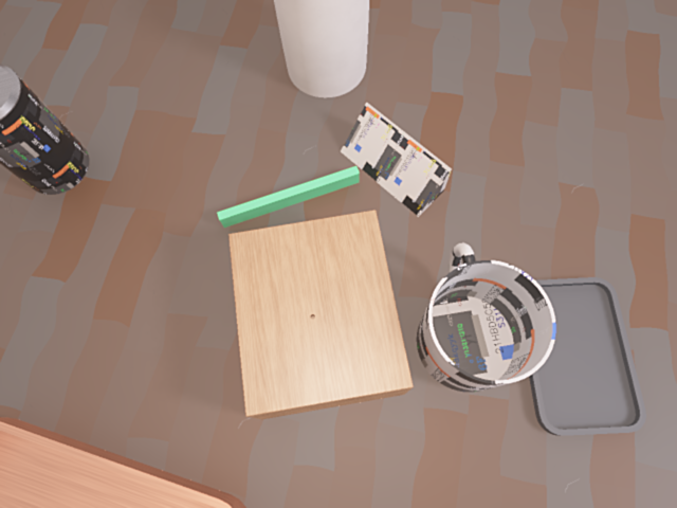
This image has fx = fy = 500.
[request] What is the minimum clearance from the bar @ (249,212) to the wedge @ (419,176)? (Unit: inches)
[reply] 0.4 in
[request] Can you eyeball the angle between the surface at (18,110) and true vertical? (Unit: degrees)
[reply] 1 degree
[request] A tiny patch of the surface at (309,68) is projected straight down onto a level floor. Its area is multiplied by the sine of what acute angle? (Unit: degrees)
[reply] 1 degree
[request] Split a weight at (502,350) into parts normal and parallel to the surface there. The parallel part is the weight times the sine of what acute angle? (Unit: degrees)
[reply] 0 degrees
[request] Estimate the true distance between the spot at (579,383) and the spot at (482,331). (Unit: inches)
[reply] 3.5 in
